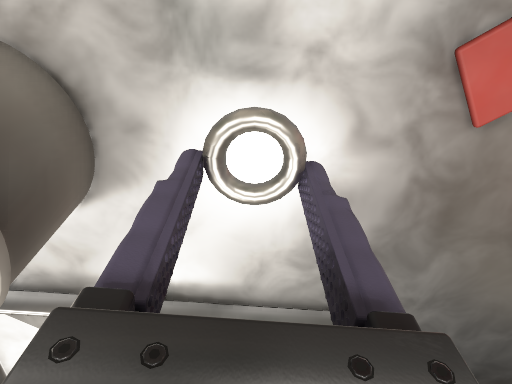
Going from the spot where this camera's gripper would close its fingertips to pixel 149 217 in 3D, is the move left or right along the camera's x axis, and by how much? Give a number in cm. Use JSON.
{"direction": "left", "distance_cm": 3.4}

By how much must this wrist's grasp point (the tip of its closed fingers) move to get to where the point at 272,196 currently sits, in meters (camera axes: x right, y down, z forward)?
(0.011, 0.015, -0.005)

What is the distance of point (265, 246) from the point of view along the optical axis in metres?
0.319

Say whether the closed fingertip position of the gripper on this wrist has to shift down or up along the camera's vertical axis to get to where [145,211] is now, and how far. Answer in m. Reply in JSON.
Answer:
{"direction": "down", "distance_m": 0.019}

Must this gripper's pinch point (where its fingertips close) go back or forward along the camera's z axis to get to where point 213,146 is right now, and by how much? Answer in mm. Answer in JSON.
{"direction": "back", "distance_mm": 19}

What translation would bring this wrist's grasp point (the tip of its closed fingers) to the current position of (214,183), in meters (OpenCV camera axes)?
(-0.020, 0.008, -0.008)

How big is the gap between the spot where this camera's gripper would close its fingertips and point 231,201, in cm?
12.7

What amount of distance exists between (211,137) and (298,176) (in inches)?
1.90

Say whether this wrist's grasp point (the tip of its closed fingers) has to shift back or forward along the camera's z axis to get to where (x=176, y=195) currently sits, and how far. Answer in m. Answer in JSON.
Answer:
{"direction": "back", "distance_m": 0.049}

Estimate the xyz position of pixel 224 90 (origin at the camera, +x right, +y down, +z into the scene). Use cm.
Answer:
(-2.5, -8.0, 24.1)

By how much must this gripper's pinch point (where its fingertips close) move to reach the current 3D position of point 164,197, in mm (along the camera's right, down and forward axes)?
(-33, 14, -52)

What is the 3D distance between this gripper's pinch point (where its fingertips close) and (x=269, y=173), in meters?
0.110

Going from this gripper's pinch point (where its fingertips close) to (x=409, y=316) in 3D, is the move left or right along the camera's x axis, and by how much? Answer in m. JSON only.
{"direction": "right", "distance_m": 0.041}

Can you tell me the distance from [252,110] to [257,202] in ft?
0.160

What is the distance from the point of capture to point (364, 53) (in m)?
0.228

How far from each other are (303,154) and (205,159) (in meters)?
0.049

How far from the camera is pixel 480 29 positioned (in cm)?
22.1

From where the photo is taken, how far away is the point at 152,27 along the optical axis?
0.219 m

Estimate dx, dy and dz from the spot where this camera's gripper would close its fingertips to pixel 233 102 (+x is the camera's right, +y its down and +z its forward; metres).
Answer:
(-0.016, -0.059, 0.078)

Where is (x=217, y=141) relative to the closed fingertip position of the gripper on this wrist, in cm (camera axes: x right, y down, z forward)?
(-1.6, -1.2, -2.0)
